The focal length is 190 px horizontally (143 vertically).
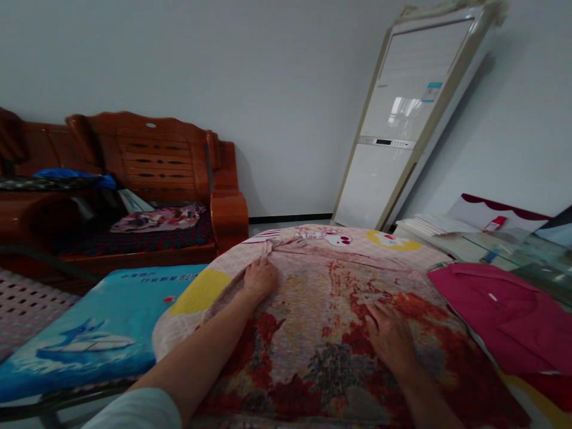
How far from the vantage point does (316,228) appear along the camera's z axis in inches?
31.32

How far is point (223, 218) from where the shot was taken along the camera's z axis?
0.862 m

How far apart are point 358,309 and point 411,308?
134 millimetres

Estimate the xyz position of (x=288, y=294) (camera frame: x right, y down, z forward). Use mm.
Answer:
(8, 256, 445)

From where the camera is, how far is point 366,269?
1.714 ft

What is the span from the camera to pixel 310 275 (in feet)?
1.646

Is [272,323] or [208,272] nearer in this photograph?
[272,323]

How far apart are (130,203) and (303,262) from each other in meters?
1.105

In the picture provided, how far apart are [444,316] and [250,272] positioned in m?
0.480

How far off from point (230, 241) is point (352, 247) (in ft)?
1.861

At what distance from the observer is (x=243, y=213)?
0.884 m

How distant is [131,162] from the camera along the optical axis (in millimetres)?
1178

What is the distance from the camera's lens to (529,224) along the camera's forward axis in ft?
2.666

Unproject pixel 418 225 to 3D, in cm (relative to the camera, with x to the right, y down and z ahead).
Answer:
(78.8, 8.8, 100.8)

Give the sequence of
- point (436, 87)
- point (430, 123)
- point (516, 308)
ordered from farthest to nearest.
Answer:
point (430, 123)
point (436, 87)
point (516, 308)

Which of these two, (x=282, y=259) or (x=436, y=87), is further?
(x=436, y=87)

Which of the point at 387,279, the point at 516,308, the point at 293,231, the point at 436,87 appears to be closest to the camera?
the point at 516,308

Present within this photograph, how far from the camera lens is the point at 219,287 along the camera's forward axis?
460 millimetres

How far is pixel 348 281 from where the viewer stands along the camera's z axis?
0.487m

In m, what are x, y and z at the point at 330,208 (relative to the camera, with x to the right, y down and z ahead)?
(0.420, -0.076, 1.697)

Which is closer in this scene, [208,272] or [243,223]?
[208,272]

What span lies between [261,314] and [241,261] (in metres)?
0.213

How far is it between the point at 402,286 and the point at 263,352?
39.0cm
